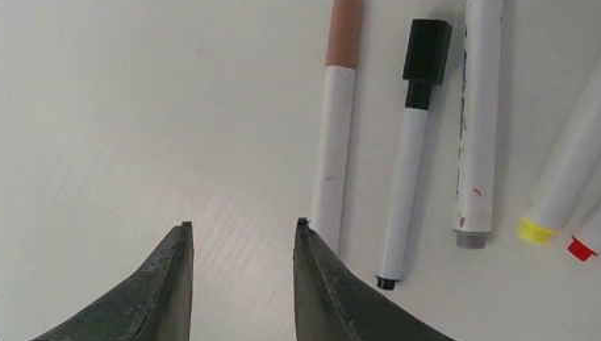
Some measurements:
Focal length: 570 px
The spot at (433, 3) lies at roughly 22.6 centimetres from the camera.
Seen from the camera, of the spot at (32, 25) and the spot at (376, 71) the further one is the spot at (32, 25).
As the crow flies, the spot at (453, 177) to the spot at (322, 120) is 5.6 centimetres.
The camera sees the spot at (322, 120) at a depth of 23.8 centimetres.
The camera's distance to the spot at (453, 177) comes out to 22.0 centimetres.
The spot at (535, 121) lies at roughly 20.8 centimetres from the camera.
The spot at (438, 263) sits 22.3 centimetres from the camera.
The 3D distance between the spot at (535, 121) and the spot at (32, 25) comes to 28.8 centimetres.
